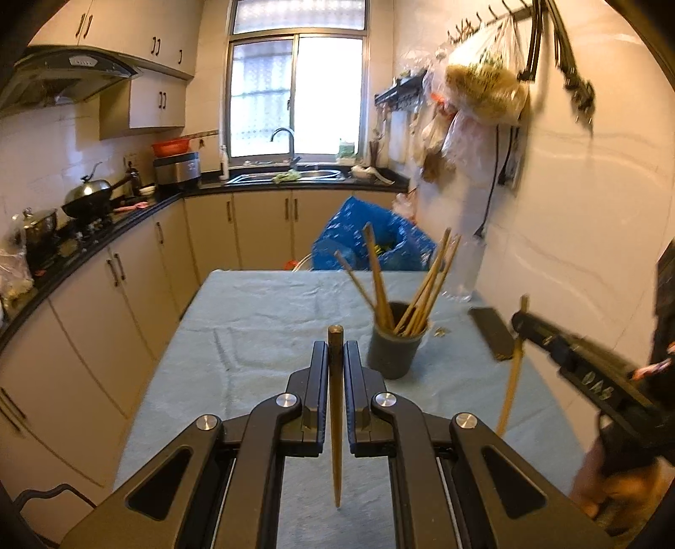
The camera is separated from the blue bag located at [350, 226] by 35.4 inches.
The camera is separated from the dark grey cup located at [394, 352] by 14.0 inches.
The camera is separated from the black phone located at [491, 333] by 18.5 inches.
The camera is separated from the table located at [252, 320] by 19.3 inches.
The camera is separated from the spot at pixel [233, 122] by 68.9 inches.
The camera is separated from the spot at pixel [209, 287] by 22.8 inches.
The distance between the lens and the spot at pixel [244, 403] is 13.0 inches.
